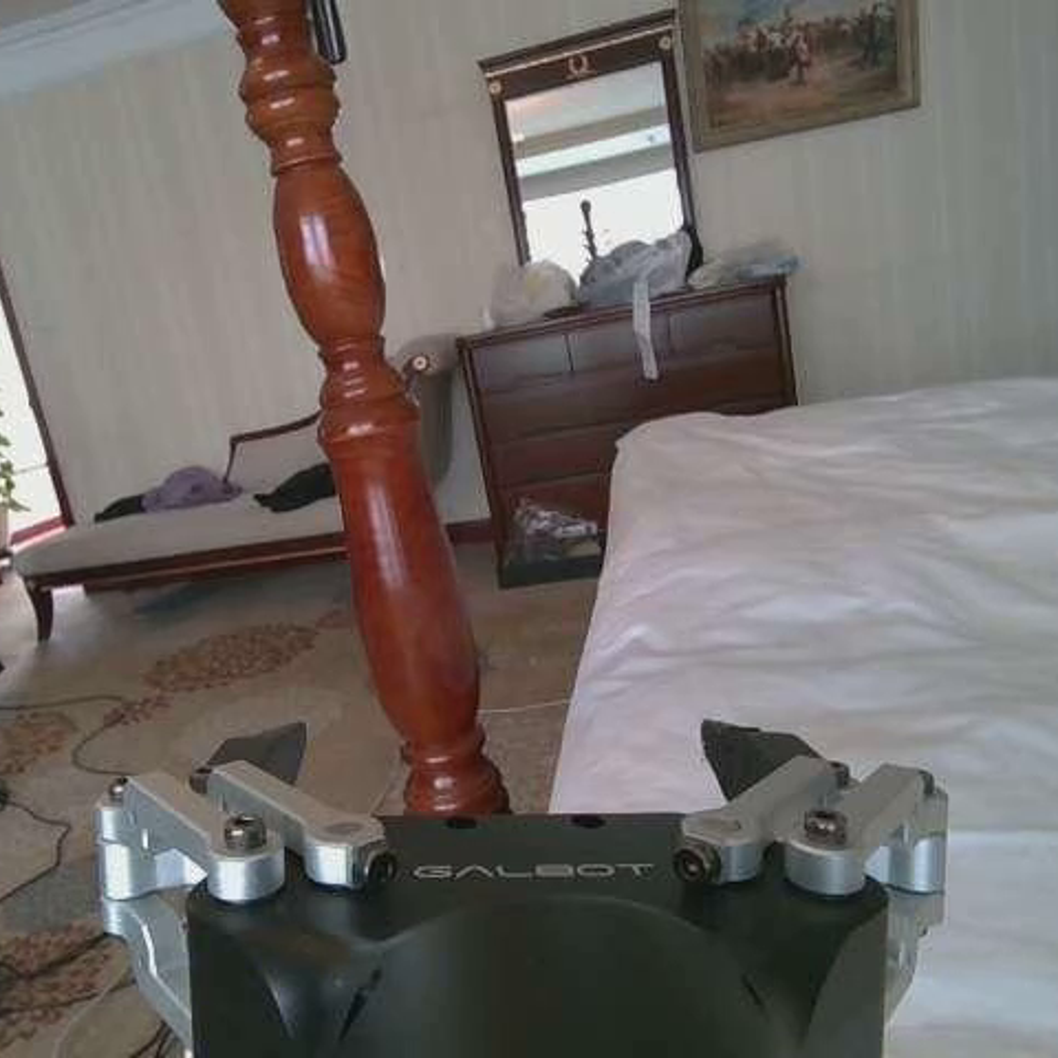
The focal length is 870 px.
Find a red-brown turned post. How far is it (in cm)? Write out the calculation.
Position in the image: (415, 627)
Opposite edges: (323, 414), (405, 394)
Size in the image = √((405 - 323)² + (414 - 394)²) = 84 px
Real size ≈ 6.8 cm
Depth = focal length × real size / size in the image = 870 × 6.8 / 84 = 70.4 cm
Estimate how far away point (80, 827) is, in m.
1.890
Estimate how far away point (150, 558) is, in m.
3.366
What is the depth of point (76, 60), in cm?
368.8
